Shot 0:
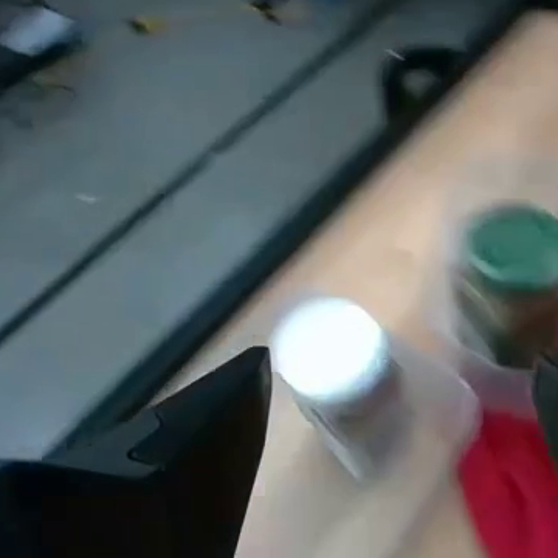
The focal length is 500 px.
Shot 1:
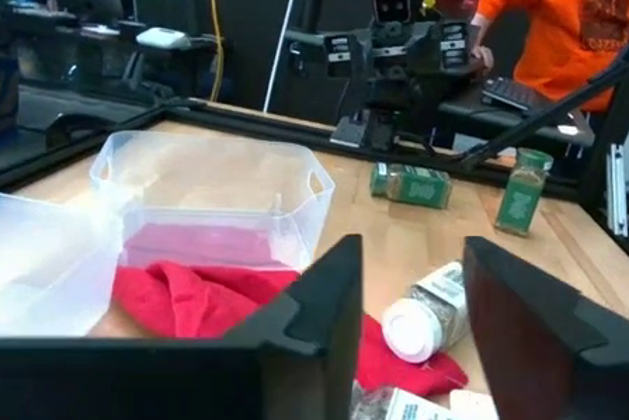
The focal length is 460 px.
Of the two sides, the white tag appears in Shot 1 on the right.
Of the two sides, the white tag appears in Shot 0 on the left.
